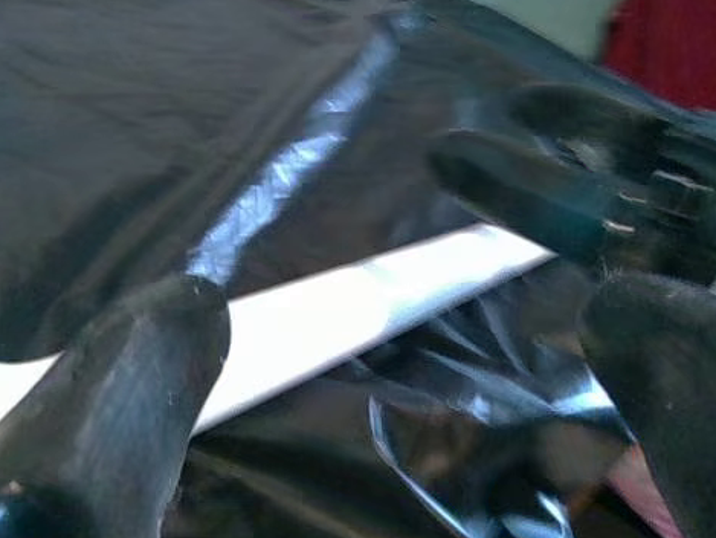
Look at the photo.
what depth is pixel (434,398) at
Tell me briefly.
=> About 25.0 cm.
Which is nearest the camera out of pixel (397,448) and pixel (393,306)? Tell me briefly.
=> Pretty sure it's pixel (397,448).
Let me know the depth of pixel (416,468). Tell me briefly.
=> 22.2 cm from the camera.
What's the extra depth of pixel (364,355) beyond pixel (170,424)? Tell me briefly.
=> Roughly 17.9 cm farther from the camera.
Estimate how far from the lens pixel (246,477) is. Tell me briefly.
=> Pixel (246,477) sits about 19.6 cm away.
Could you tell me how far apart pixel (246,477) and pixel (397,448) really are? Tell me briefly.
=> Looks like 5.6 cm.
